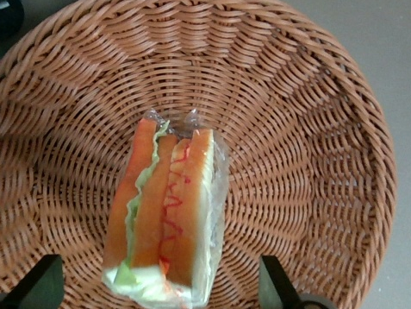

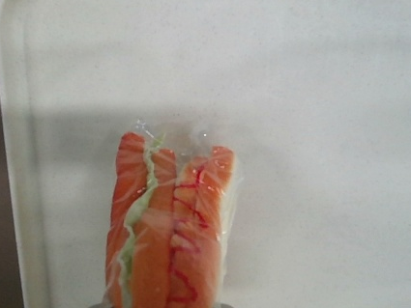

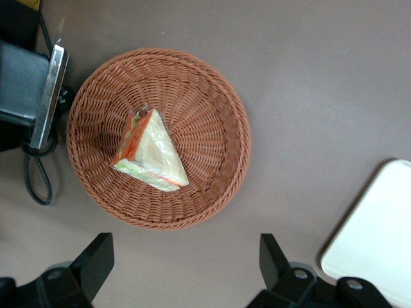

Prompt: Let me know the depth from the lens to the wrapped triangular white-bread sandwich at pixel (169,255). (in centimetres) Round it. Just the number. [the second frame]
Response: 12

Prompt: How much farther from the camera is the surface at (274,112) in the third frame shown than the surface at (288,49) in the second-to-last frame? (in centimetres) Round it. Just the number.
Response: 23

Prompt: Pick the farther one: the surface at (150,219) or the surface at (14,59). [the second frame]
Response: surface at (14,59)

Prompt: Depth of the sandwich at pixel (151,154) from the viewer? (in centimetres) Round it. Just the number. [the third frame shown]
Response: 35

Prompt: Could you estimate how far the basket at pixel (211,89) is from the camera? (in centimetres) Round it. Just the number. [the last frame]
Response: 39

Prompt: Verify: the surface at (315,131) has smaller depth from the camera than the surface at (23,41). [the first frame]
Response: Nope

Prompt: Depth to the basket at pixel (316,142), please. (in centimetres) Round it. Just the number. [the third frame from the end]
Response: 26

